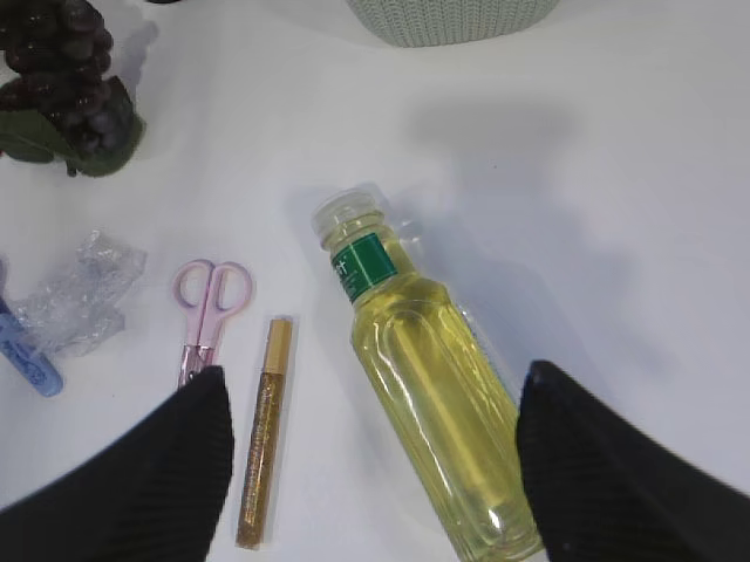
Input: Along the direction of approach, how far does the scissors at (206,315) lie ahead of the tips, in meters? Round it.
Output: The approach depth from the fingertips to the scissors at (206,315) is about 0.22 m.
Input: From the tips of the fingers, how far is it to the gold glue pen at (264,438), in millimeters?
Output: The gap from the gripper tips to the gold glue pen at (264,438) is around 238 mm.
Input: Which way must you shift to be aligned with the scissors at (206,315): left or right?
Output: To bring the tool in line with the scissors at (206,315), nudge it left.
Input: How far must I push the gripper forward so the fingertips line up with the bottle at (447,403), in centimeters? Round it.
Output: The forward distance from the fingertips along the tool axis to the bottle at (447,403) is 13 cm.
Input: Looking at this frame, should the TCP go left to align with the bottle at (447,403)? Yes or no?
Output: no
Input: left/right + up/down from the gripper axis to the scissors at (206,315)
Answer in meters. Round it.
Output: Aligning the claw with the scissors at (206,315) in the gripper frame takes 0.10 m left and 0.11 m down.
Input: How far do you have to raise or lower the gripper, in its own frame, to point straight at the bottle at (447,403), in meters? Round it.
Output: The TCP, moving up or down in the gripper frame to center on the bottle at (447,403), needs to go 0.11 m down.
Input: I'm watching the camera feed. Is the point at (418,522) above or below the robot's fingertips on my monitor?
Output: In the 2D image, the point at (418,522) is below the robot's fingertips.
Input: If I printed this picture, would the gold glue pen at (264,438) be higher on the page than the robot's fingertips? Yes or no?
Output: No.
